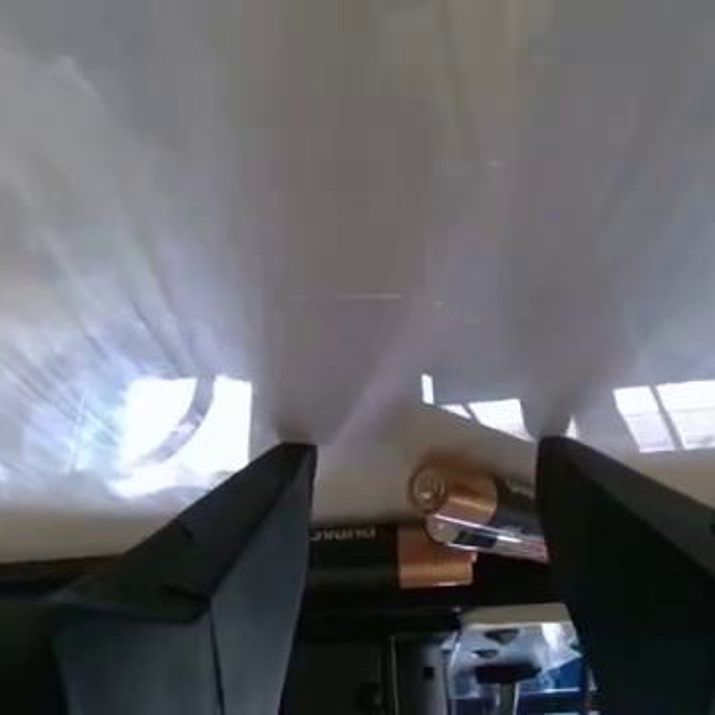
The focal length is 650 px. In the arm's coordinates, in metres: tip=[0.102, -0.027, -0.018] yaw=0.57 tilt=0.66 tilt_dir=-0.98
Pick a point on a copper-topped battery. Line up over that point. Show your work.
Copper-topped battery: at (459, 515)
Where the gripper would land: (425, 465)
Error right in the picture ≈ 0.006 m
Error up in the picture ≈ -0.006 m
Picture right, in the arm's axes = (cos(yaw), sin(yaw)) = (cos(0.57), sin(0.57)) = (0.842, 0.540)
Picture up, in the arm's axes = (-sin(yaw), cos(yaw)) = (-0.540, 0.842)
Move = error right × picture right + error up × picture up = 0.006 × (0.842, 0.540) + (-0.006) × (-0.540, 0.842) = (0.008, -0.002) m
New position = tip + move = (0.102, -0.027) + (0.008, -0.002) = (0.110, -0.029) m
Length of the move = √(0.008² + (-0.002)²) = 0.008 m
Lined up to begin with (within 0.02 m)? 0.008 < 0.02, so yes
